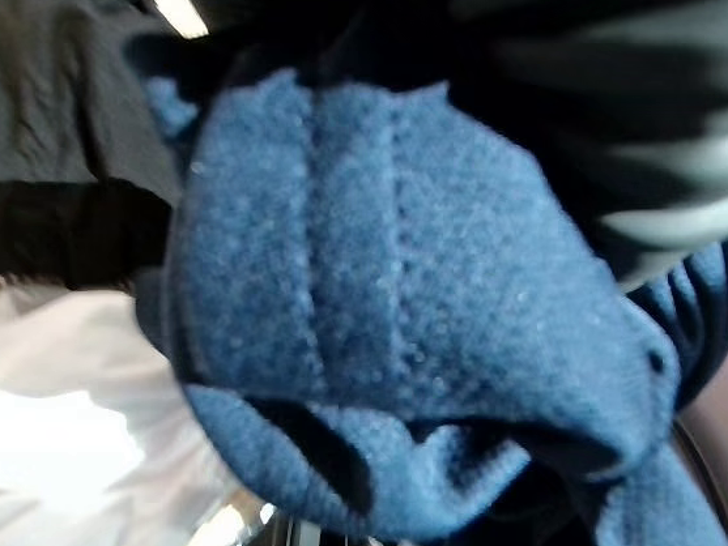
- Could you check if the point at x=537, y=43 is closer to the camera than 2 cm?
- no
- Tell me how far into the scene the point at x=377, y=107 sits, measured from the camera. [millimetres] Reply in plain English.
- The point at x=377, y=107 lies at roughly 55 mm from the camera.
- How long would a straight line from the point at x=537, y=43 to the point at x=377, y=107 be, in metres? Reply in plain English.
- A string stretched from the point at x=537, y=43 to the point at x=377, y=107 would measure 0.022 m.
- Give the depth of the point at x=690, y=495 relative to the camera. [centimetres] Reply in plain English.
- The distance between the lens and the point at x=690, y=495 is 5.9 cm.
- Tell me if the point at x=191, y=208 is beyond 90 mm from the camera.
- no
